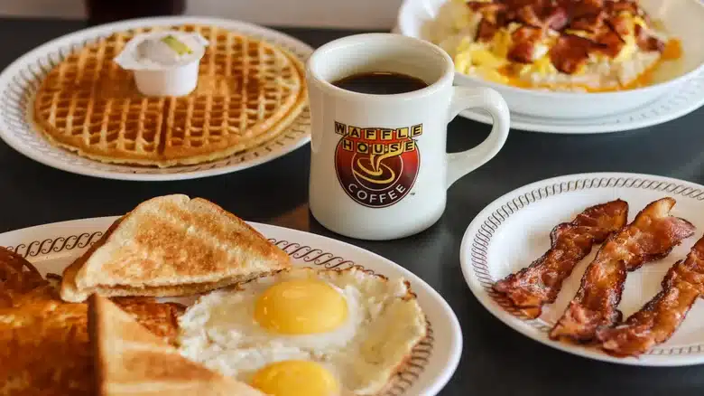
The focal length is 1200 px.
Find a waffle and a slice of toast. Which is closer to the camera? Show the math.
Waffle: at (172, 123), depth ≈ 75.2 cm
Slice of toast: at (172, 252), depth ≈ 62.6 cm
Comparison: 62.6 < 75.2
Answer: slice of toast
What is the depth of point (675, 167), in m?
0.763
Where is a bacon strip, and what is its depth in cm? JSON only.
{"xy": [616, 268], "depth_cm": 63.6}
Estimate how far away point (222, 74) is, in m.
0.826
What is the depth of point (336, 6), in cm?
105.4
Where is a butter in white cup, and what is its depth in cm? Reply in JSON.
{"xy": [163, 61], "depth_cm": 77.6}
